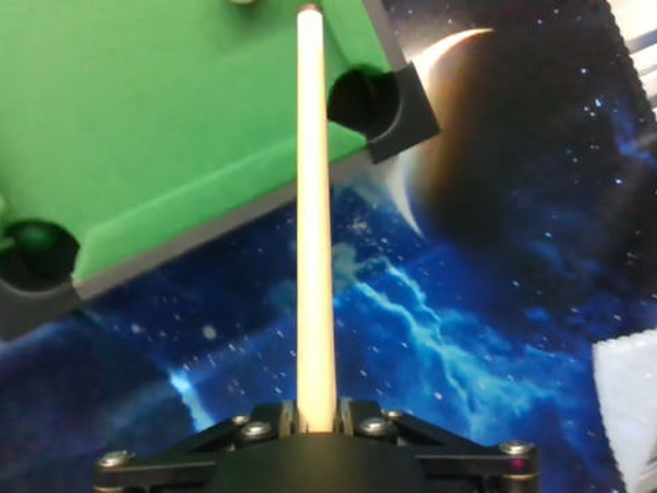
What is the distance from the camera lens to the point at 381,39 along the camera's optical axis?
30.2 cm

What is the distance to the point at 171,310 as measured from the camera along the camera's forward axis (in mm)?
363

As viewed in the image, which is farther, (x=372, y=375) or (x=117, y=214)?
(x=372, y=375)

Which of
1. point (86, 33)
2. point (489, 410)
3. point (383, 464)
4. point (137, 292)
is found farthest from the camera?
point (489, 410)

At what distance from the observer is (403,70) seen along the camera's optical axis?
304 mm

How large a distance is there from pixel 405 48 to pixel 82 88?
189 millimetres

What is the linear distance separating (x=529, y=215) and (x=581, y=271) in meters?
0.054

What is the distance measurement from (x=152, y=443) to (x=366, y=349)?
0.139 metres

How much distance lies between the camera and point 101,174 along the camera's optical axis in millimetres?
297

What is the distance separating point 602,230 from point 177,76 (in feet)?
0.947

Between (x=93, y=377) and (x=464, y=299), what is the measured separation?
0.756 feet

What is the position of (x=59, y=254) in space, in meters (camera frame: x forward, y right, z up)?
(0.313, -0.136, -0.004)

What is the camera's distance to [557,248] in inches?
16.07

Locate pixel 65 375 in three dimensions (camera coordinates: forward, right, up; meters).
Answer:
(0.355, -0.150, -0.074)

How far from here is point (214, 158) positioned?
30.5 cm

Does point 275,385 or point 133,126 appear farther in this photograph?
point 275,385

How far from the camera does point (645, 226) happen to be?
41.9 centimetres

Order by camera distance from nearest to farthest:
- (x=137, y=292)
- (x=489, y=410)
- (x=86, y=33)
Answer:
(x=86, y=33) < (x=137, y=292) < (x=489, y=410)

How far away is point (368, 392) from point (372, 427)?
10.12 inches

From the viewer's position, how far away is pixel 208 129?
30.4cm

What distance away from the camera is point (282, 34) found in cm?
30.7

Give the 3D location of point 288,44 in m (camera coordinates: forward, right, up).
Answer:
(0.308, -0.020, 0.101)
